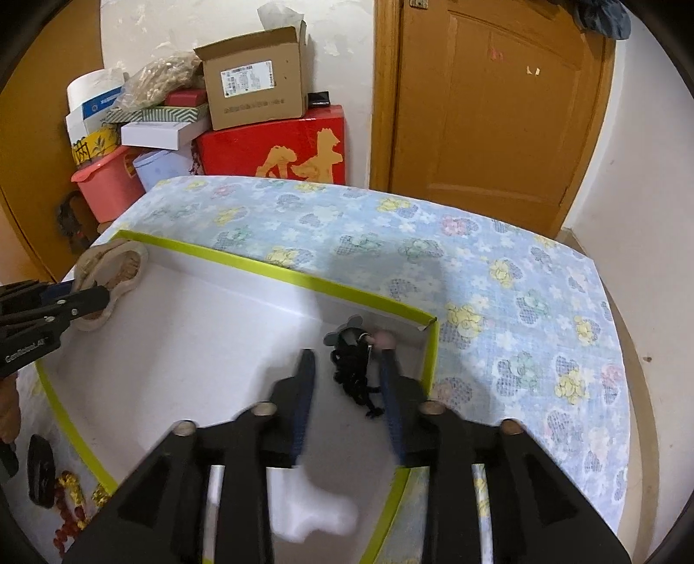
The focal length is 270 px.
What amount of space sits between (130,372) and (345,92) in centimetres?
81.5

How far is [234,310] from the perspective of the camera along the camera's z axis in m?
0.162

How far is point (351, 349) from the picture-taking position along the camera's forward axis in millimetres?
130

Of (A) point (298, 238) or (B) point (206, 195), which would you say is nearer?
(A) point (298, 238)

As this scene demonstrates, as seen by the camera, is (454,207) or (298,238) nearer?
(298,238)

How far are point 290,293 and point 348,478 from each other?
0.338ft

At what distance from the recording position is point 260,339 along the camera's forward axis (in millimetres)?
150

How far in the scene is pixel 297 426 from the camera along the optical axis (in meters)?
0.075

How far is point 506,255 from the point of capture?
0.649 ft

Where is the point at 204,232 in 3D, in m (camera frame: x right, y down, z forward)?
(-0.132, -0.055, 0.222)

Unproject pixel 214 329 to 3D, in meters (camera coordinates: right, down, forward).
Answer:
(-0.082, 0.025, 0.154)

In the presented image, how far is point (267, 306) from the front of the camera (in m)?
0.163

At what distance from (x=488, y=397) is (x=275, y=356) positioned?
0.123 m

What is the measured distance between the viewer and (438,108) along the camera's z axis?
2.026 ft

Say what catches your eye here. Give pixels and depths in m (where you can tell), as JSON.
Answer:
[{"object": "blue floral cloth", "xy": [499, 269], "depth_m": 0.188}, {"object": "black ring", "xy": [41, 471]}, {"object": "grey charm", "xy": [352, 364], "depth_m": 0.127}]

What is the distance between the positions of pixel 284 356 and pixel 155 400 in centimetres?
8.9

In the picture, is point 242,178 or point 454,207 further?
point 454,207

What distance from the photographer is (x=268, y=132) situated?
1.853 feet
